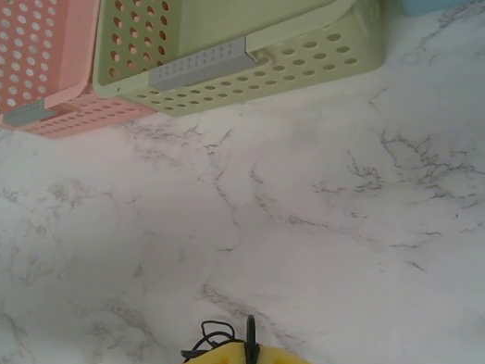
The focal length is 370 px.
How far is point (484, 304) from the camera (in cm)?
19.8
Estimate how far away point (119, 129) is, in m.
0.392
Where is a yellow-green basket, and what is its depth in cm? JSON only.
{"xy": [226, 51], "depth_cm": 21.1}
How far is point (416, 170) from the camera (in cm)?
22.6
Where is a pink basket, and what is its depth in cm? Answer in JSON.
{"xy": [37, 76], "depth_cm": 44.7}
